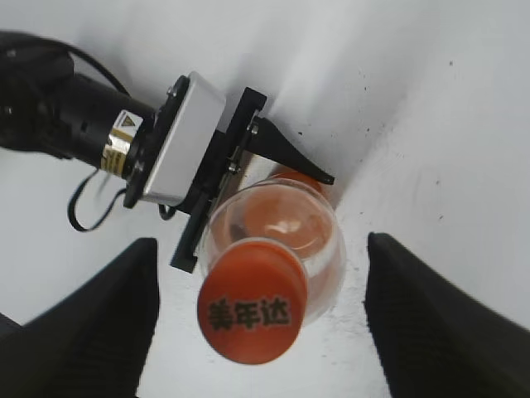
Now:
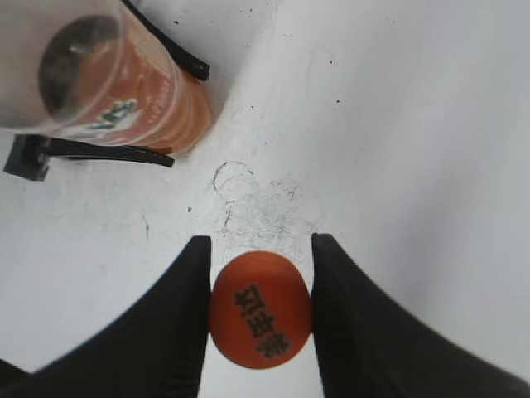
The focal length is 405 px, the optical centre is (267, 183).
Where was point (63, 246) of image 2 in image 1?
[187, 311]
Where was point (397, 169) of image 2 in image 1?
[487, 283]
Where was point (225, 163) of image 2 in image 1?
hidden
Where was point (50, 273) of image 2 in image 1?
[174, 332]
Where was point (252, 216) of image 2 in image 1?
[352, 307]
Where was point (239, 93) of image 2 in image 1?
[351, 200]
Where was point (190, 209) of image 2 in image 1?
hidden
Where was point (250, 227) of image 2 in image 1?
[349, 316]
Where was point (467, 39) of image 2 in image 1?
out of view
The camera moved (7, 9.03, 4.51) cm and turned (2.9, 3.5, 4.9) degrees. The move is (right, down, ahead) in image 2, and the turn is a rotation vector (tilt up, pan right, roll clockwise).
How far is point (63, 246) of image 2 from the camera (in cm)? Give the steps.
In image 1: (187, 311)
Lens distortion: small
Corrected for the turn = (187, 311) rotated by (-2.9, -3.5, -4.9) degrees = (172, 344)
Disparity in x = 172 - 63 = 109 px
Pixels from centre = 172 - 267 = -95 px
Depth = (focal length * move right - pixels from centre * move ahead) / disparity = (405 * 7 - (-95) * 4.51) / 109 = (2835 - (-428.45)) / 109 = 3263.45 / 109 = 29.9 cm
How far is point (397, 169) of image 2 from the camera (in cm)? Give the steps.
In image 1: (487, 283)
Lens distortion: small
Corrected for the turn = (487, 283) rotated by (-2.9, -3.5, -4.9) degrees = (467, 284)
Disparity in y = 284 - 169 = 115 px
Pixels from centre = 284 - 183 = 101 px
Depth = (focal length * move down - pixels from centre * move ahead) / disparity = (405 * 9.03 - 101 * 4.51) / 115 = (3657.15 - 455.51) / 115 = 3201.64 / 115 = 27.8 cm
